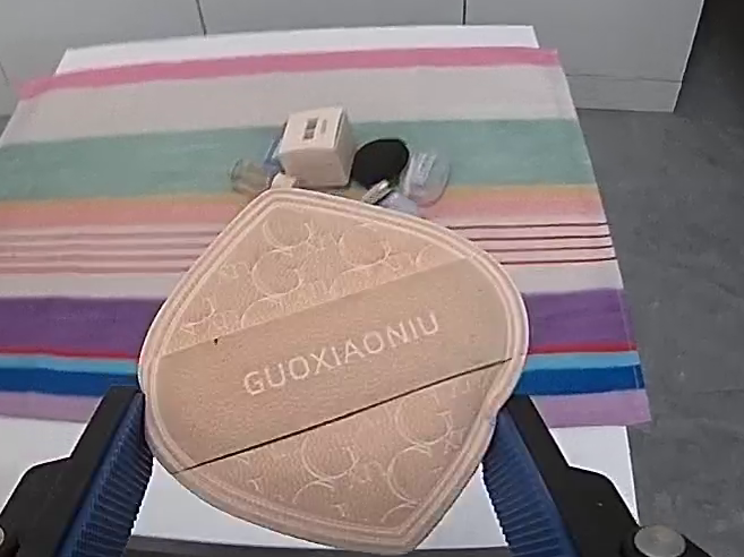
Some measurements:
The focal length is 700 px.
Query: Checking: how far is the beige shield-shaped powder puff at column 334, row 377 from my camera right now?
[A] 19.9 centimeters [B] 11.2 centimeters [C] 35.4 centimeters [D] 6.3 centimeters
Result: [B] 11.2 centimeters
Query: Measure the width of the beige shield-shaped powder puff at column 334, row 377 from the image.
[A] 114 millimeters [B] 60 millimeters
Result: [B] 60 millimeters
